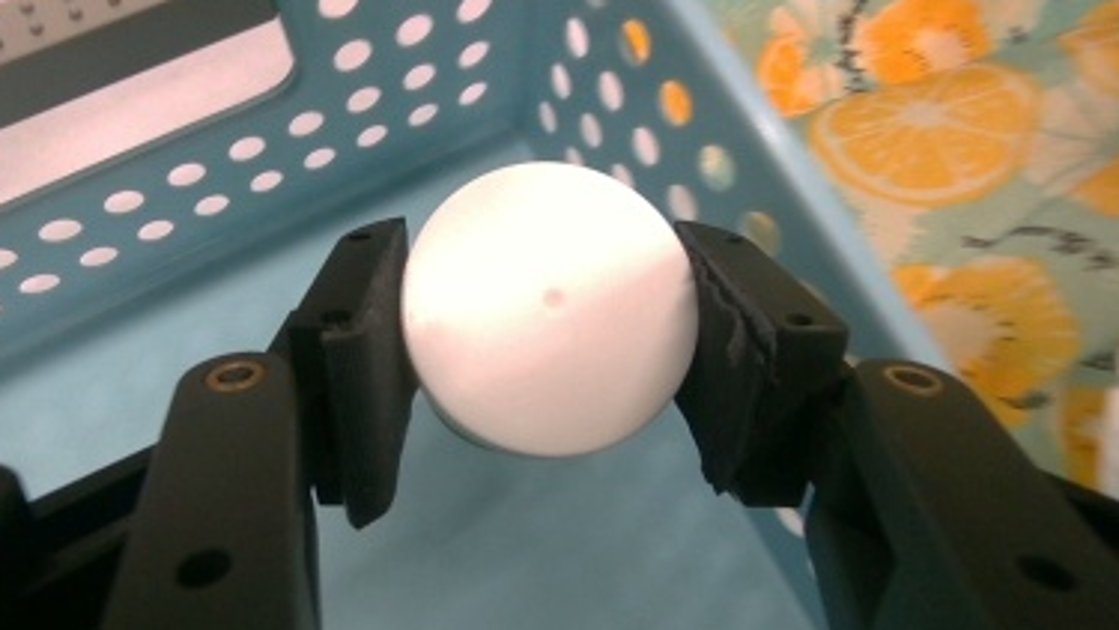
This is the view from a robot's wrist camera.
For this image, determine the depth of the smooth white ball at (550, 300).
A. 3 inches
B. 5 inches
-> A
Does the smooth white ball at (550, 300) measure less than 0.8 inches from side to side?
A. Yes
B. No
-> B
